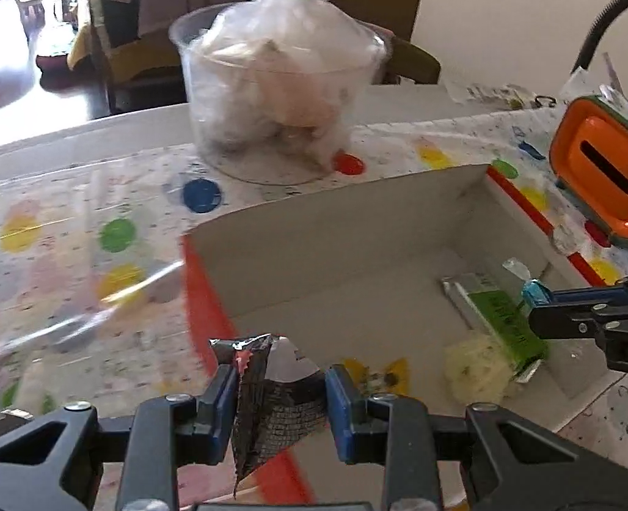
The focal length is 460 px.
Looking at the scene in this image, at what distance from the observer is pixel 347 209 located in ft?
1.14

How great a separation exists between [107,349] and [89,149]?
285mm

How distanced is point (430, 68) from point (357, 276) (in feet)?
1.94

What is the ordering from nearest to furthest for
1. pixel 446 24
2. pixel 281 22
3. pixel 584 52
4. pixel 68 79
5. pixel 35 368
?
1. pixel 35 368
2. pixel 281 22
3. pixel 584 52
4. pixel 446 24
5. pixel 68 79

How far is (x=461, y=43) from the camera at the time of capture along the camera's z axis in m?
1.07

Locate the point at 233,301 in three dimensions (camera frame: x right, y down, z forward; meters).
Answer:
(-0.062, 0.036, 0.349)

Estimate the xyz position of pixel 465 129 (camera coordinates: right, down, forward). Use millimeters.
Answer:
(230, -190, 648)

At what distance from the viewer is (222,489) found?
0.27 m

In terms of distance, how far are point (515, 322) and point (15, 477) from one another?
1.297 feet

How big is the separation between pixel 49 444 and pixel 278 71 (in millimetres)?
364

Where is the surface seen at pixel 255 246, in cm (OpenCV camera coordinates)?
(-4.2, -0.7, 32.2)

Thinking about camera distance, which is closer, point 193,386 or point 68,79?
point 193,386

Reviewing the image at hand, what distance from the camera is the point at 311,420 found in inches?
5.44

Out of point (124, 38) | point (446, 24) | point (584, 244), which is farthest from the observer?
point (124, 38)

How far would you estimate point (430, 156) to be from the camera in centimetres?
57.9

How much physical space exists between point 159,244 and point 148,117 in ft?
0.79

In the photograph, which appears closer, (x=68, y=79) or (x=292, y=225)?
(x=292, y=225)

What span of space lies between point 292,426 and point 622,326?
133 millimetres

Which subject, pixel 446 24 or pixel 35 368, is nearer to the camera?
pixel 35 368

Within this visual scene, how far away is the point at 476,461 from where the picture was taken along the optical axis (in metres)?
0.08

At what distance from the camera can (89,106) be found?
6.537 ft

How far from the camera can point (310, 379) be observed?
0.14 meters

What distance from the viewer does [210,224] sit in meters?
0.29
